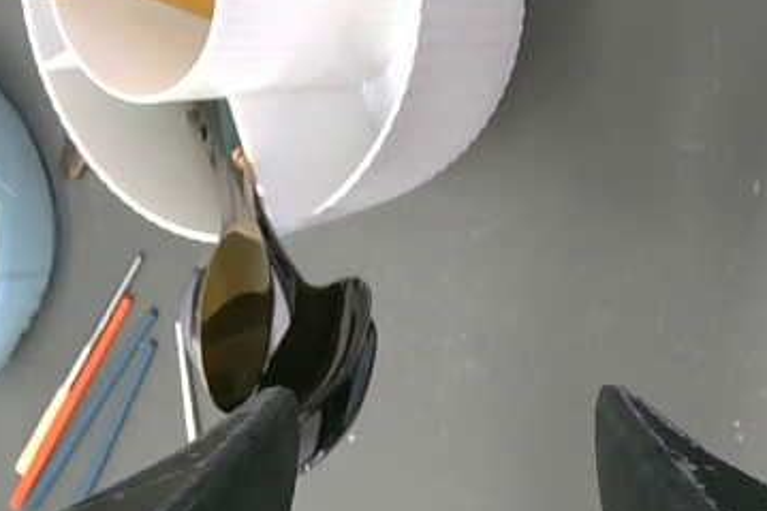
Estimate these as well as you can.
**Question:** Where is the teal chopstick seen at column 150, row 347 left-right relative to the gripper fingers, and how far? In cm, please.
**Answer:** left: 15.5

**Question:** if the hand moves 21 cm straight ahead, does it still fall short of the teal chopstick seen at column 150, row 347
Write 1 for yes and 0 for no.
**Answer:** 0

